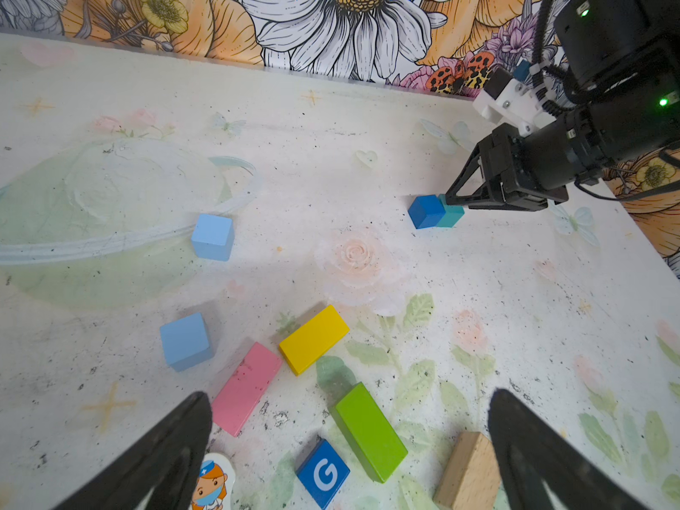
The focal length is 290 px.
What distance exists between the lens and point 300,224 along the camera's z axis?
33.7 centimetres

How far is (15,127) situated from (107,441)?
0.320 metres

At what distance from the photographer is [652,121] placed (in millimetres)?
196

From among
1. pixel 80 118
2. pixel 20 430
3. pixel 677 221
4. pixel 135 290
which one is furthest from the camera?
pixel 677 221

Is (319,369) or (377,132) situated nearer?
(319,369)

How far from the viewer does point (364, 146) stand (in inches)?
16.84

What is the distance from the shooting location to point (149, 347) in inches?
9.72

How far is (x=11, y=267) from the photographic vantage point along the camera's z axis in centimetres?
25.1

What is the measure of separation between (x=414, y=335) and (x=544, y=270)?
24.0 cm

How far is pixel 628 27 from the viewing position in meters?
0.186

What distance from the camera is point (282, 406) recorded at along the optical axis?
0.250 metres

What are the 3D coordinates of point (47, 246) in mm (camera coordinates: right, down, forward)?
(-258, -7, 264)

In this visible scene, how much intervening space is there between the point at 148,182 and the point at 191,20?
0.271 m

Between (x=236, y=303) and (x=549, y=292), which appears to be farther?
(x=549, y=292)

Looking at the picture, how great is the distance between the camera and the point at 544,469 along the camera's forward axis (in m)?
0.072

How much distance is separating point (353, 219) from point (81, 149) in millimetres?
304

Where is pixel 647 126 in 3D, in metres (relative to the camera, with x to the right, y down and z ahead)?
(0.228, -0.089, 0.199)

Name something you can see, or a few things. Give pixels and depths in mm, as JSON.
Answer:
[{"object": "pink brick", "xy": [247, 388], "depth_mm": 236}, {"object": "yellow brick", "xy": [313, 339], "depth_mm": 265}, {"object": "green brick", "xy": [369, 432], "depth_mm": 228}, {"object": "tan brick", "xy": [468, 472], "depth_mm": 230}]
